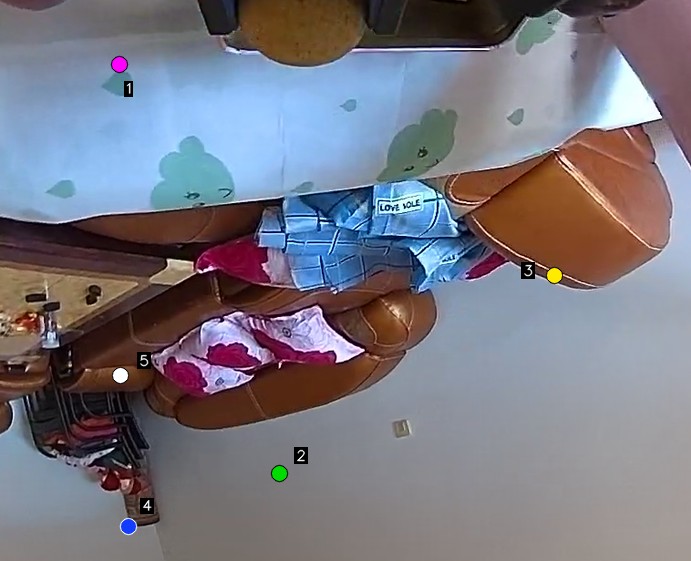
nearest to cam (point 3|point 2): point 3
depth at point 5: 3.22 m
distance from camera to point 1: 0.23 m
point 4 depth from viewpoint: 4.01 m
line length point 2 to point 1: 3.43 m
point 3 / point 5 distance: 2.72 m
